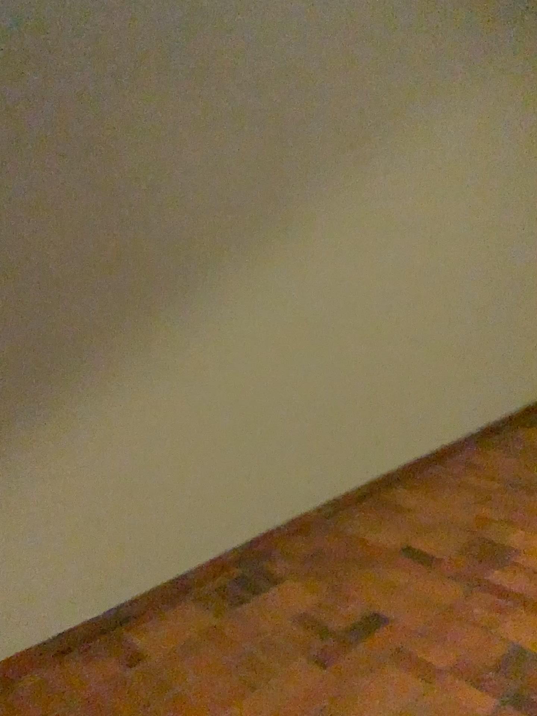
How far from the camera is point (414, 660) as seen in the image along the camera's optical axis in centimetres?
218

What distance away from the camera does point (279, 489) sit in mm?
3078

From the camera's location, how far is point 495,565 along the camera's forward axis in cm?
273

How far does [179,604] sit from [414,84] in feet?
9.85

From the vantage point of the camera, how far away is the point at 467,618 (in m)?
2.38

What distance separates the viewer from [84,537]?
2352 mm

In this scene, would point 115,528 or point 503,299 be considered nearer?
point 115,528

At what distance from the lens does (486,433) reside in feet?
13.6

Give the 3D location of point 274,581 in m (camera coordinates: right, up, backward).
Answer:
(0.03, -1.06, -2.70)

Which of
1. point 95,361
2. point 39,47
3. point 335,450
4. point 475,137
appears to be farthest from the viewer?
point 475,137

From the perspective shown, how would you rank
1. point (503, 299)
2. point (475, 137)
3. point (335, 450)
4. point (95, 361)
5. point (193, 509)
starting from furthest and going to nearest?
1. point (503, 299)
2. point (475, 137)
3. point (335, 450)
4. point (193, 509)
5. point (95, 361)

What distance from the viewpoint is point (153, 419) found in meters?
2.52

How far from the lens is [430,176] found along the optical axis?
352 centimetres

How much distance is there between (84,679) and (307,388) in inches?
64.2

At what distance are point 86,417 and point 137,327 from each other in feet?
1.33

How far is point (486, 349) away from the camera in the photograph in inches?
155

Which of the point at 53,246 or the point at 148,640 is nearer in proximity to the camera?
the point at 53,246

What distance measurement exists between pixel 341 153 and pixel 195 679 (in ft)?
8.19

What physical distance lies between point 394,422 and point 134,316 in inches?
76.6

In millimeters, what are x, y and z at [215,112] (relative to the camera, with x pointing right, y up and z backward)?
(-223, 1023, -2545)

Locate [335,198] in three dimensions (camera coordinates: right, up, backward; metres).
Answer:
(0.35, 0.79, -3.08)

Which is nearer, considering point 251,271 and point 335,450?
point 251,271

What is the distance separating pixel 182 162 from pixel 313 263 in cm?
87
